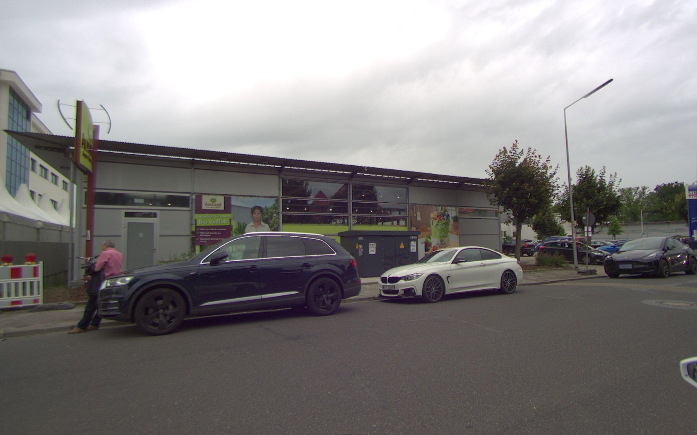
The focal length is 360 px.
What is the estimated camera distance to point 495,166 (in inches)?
765

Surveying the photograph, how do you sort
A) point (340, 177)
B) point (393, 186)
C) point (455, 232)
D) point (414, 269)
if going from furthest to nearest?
point (393, 186) > point (455, 232) > point (340, 177) > point (414, 269)

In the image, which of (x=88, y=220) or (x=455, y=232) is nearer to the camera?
(x=88, y=220)

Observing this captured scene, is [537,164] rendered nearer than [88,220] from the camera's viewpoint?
No

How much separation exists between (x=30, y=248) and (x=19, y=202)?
545 cm

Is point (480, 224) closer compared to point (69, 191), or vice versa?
point (69, 191)

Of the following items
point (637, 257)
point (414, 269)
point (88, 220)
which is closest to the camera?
point (414, 269)

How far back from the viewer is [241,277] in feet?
21.8

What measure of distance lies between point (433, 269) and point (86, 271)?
7.39 metres

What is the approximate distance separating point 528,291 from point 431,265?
117 inches

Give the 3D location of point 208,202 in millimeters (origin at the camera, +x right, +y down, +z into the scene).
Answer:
(-6054, -712, 15136)

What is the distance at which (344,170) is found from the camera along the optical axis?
1819 cm

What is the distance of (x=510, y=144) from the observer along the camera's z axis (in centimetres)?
1961

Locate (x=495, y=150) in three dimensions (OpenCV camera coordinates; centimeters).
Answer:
(795, -369, 1966)

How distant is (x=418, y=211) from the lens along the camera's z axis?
2055 cm

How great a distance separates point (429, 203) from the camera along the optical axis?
20967mm

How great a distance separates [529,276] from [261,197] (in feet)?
39.5

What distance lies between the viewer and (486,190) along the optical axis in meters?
20.3

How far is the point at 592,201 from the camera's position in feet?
80.9

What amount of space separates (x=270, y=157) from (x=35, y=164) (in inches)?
1540

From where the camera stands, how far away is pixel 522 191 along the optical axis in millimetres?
19509

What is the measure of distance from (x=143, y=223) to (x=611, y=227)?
89.4m

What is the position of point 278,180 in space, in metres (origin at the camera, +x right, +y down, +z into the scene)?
(-3.41, -1.78, 16.70)
